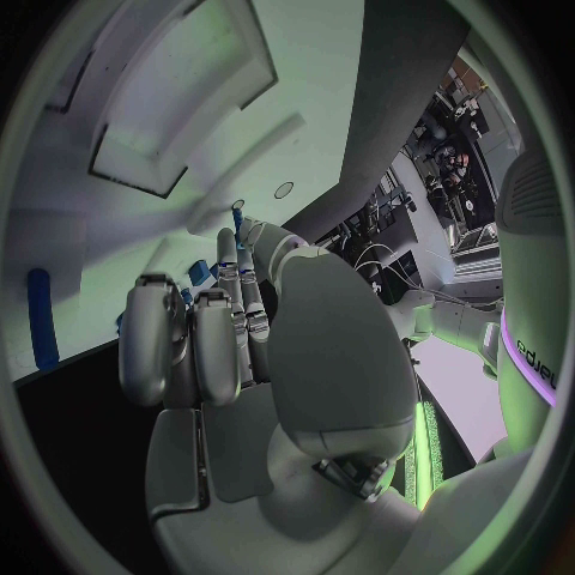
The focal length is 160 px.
Q: whats closer to the camera the surface at (340, 170) or the surface at (170, 211)
A: surface at (170, 211)
Q: whats closer to the camera the surface at (316, 149) or the surface at (407, 319)
A: surface at (316, 149)
Q: whats closer to the camera the surface at (157, 248) or the surface at (191, 179)
A: surface at (191, 179)
Q: What's the camera depth reading for the surface at (296, 223)? (Unit: inches) Digits only.
A: 12.0
Q: Compute the norm of the vector from the surface at (191, 179) to the surface at (316, 149). (Unit: inches) Digits only.
A: 4.6
Q: distance from the surface at (407, 319) to the surface at (170, 211)? (Unit: inches) Digits only.
A: 19.4
Q: What distance is there between the surface at (296, 223) and the surface at (157, 248)? (Unit: inches) Digits only.
A: 9.7
